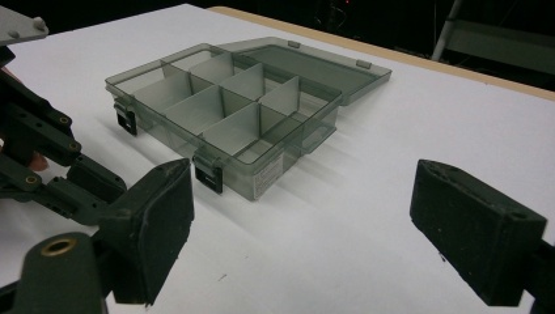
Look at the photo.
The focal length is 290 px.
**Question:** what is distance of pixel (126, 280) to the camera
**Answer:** 6.6 cm

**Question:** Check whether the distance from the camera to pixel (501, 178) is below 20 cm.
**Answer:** no

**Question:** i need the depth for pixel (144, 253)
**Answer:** 6.5 cm

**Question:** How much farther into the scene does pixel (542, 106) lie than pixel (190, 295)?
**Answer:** 15.6 cm

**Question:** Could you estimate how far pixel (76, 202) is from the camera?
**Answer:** 17.7 cm

